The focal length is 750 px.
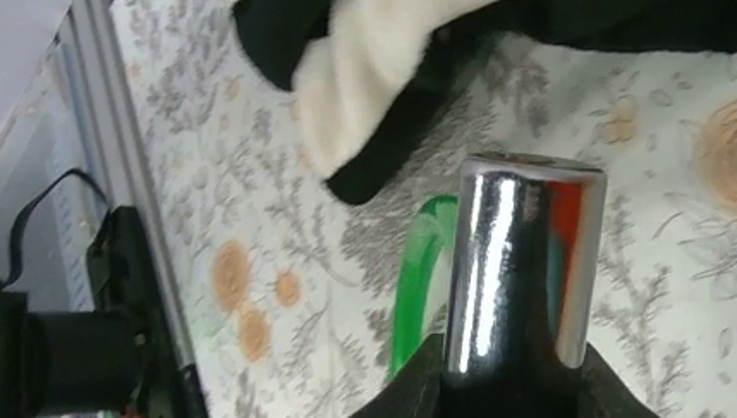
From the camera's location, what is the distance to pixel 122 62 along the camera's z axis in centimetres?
57.5

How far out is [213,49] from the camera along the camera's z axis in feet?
1.56

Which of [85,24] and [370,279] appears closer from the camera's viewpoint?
[370,279]

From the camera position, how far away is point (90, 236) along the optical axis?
577mm

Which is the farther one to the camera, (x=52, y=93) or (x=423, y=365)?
(x=52, y=93)

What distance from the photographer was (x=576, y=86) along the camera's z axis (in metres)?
0.27

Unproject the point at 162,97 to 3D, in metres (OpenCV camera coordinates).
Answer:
(-0.129, -0.071, 0.520)

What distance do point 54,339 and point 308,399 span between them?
0.17 m

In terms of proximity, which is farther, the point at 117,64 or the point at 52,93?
the point at 52,93

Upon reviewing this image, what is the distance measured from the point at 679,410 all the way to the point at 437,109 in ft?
0.54

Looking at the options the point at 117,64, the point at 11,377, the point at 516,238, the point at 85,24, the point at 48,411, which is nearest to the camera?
the point at 516,238

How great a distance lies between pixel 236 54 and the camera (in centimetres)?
45.5

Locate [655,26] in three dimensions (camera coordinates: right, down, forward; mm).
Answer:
(92, -59, 230)

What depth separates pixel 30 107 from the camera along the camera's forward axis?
2.271ft

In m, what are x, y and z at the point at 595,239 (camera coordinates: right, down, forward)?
(0.032, 0.004, 0.101)

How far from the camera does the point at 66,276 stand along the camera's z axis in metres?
0.61

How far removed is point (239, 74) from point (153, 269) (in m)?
0.14

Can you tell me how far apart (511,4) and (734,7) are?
71 millimetres

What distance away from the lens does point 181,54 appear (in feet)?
1.66

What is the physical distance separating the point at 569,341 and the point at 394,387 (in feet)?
0.09

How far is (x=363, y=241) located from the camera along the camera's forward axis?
0.36m

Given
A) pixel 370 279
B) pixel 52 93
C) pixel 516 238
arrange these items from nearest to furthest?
pixel 516 238 → pixel 370 279 → pixel 52 93

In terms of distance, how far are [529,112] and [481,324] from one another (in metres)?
0.20
